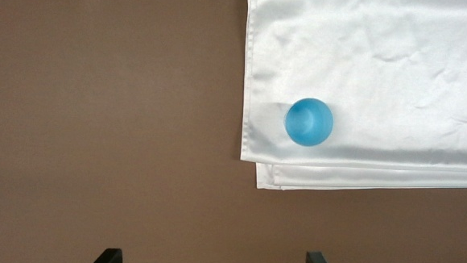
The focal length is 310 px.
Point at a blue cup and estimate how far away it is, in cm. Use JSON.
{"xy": [309, 120], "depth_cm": 46.7}
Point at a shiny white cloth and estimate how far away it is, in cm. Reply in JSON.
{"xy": [394, 53], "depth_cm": 54.8}
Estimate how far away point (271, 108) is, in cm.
56.3
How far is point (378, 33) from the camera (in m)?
0.544
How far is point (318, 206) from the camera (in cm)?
58.4
